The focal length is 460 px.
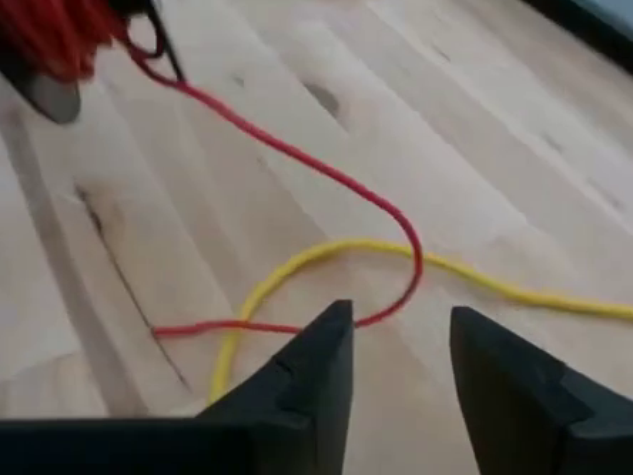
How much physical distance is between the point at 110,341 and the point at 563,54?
32.8 cm

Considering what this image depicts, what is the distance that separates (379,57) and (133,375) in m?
0.216

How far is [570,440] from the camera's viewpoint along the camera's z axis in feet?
0.175

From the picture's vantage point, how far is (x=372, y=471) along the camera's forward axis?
0.128 meters

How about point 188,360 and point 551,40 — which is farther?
point 551,40

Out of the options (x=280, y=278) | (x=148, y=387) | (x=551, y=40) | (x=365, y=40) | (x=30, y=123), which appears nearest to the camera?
(x=148, y=387)

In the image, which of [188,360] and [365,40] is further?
[365,40]

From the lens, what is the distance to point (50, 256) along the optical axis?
0.161 meters

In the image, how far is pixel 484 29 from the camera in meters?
0.314

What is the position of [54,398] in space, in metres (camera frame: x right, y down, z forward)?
(-0.071, 0.044, 0.133)

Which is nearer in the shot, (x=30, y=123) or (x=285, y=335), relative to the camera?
(x=285, y=335)

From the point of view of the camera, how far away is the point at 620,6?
94.96 inches

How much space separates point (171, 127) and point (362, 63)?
0.116 metres

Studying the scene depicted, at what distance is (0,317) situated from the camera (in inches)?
5.76

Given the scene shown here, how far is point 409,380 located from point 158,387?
76mm

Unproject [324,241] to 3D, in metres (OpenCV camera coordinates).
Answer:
(0.004, 0.002, 0.178)

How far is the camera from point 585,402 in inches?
2.33

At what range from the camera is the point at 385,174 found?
0.207 m

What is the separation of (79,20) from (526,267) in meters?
0.169

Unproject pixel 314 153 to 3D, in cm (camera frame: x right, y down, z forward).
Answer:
(0.0, -3.8, 20.9)

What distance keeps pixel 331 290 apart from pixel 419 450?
6.0 centimetres

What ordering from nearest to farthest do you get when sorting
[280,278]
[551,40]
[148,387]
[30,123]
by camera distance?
1. [148,387]
2. [280,278]
3. [30,123]
4. [551,40]

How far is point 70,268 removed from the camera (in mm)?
159
